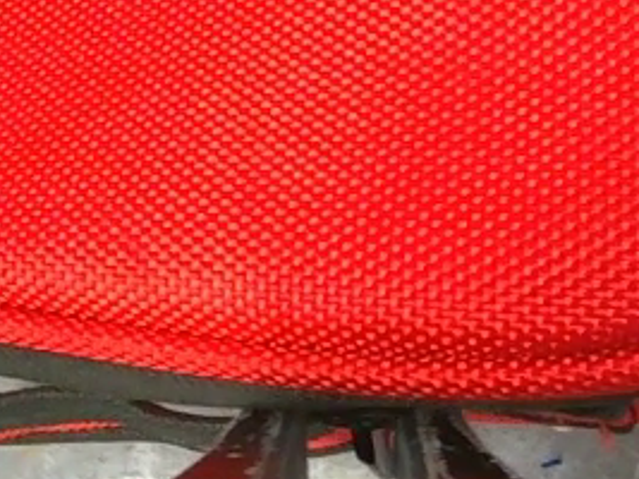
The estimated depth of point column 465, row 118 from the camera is 12 cm.
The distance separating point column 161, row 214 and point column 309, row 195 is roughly 2 cm.
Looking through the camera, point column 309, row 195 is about 12 cm away.
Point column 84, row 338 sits 12 cm from the camera.
